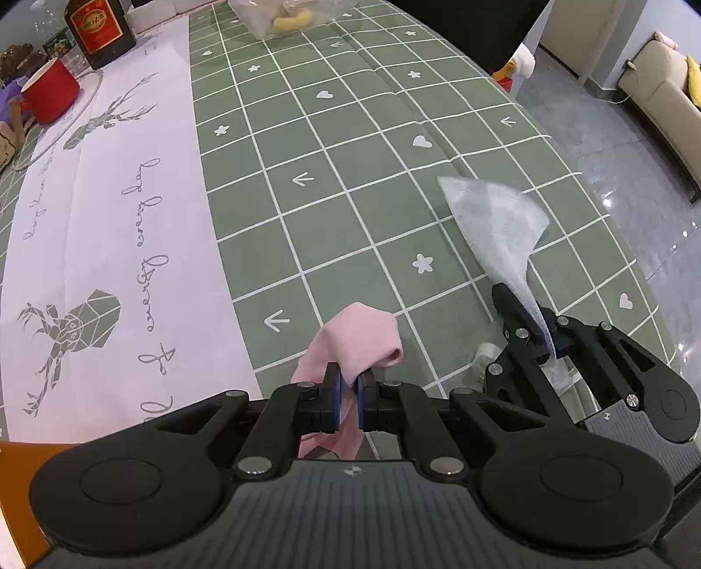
the point at (510, 211) distance to camera: 180mm
the point at (571, 129) vs the point at (141, 333) closest: The point at (141, 333)
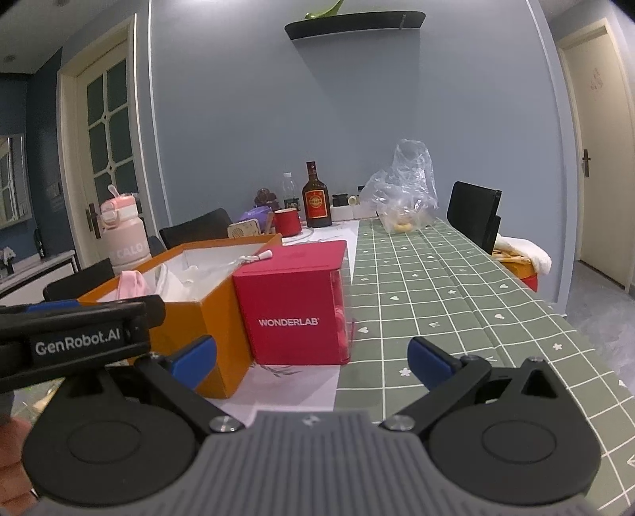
the point at (356, 171) distance to camera: 1204mm
the point at (202, 91) vs the point at (353, 321) closest: The point at (353, 321)
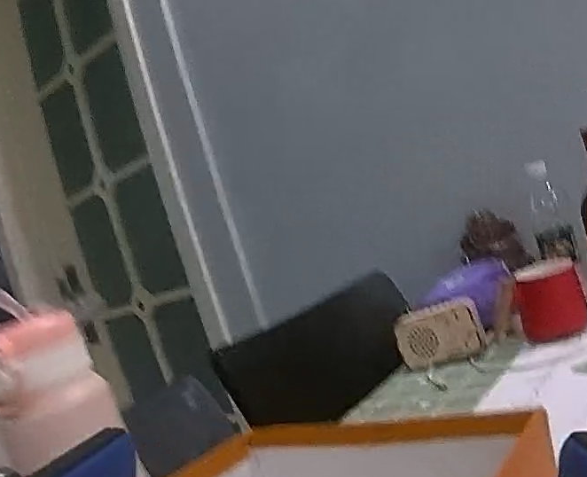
the point at (122, 227) distance to camera: 1805mm
the point at (453, 384) vs the point at (69, 352) closest: The point at (69, 352)
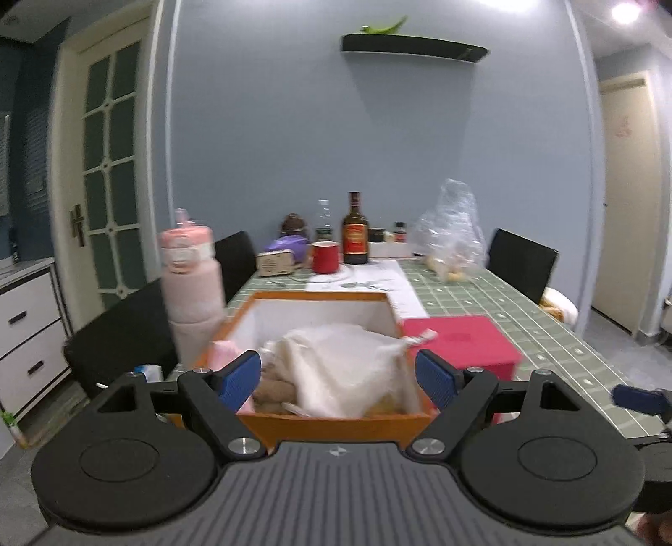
the point at (119, 176) distance to camera: 1277mm
the point at (264, 419) vs the point at (363, 333) closest: The point at (264, 419)
